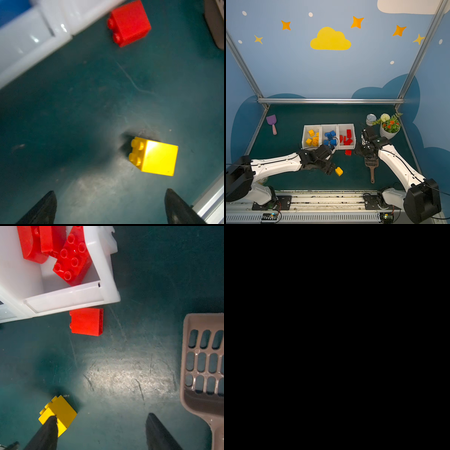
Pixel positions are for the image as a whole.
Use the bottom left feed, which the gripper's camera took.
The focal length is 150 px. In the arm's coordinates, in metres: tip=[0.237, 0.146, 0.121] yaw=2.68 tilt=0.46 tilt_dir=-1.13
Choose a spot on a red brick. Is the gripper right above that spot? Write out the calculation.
Red brick: at (86, 322)
Spot straight below the gripper: (128, 361)
Gap right in the image: about -0.052 m
Gap up in the image: about 0.048 m
Image right, in the arm's axes = (cos(yaw), sin(yaw)) = (cos(2.68), sin(2.68)) = (-0.895, 0.445)
Image up, in the arm's axes = (-sin(yaw), cos(yaw)) = (-0.445, -0.895)
Move = gap right * image right + gap up * image up = -0.052 * (-0.895, 0.445) + 0.048 * (-0.445, -0.895) = (0.025, -0.066) m
Target = tip + move = (0.237, 0.146) + (0.025, -0.066) = (0.262, 0.080) m
Length of the move = sqrt(0.025^2 + (-0.066)^2) = 0.071 m
Lined up (within 0.02 m)? 0.071 >= 0.02, so no
